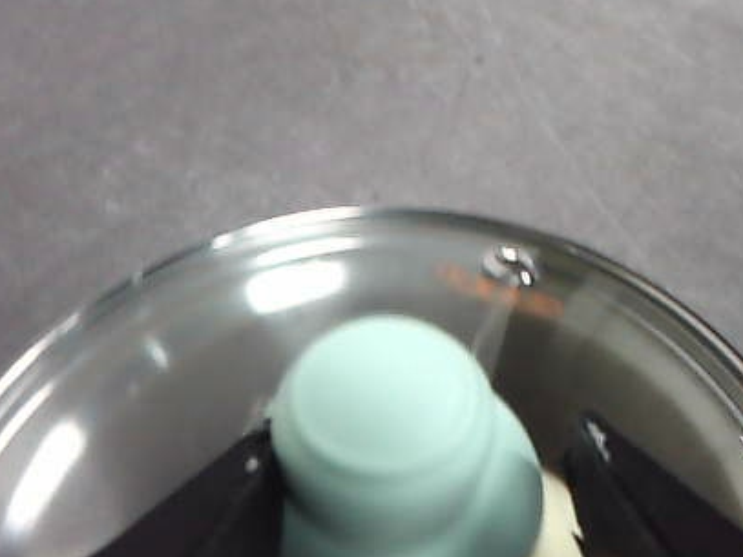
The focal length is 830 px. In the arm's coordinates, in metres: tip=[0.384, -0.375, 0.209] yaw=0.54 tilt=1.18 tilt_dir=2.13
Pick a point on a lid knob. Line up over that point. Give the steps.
Lid knob: pixel (404, 472)
Going straight down, the gripper lands at: (438, 442)
Offset right in the image ≈ -0.004 m
Offset up in the image ≈ -0.011 m
Image right, in the arm's axes = (cos(yaw), sin(yaw)) = (cos(0.54), sin(0.54)) = (0.858, 0.514)
Image up, in the arm's axes = (-sin(yaw), cos(yaw)) = (-0.514, 0.858)
Move = offset right × image right + offset up × image up = -0.004 × (0.858, 0.514) + (-0.011) × (-0.514, 0.858) = (0.002, -0.011) m
Target = tip + move = (0.384, -0.375) + (0.002, -0.011) = (0.386, -0.386) m
Distance to move = √(0.002² + (-0.011)²) = 0.011 m
Lined up to begin with (within 0.02 m)? 0.011 < 0.02, so yes
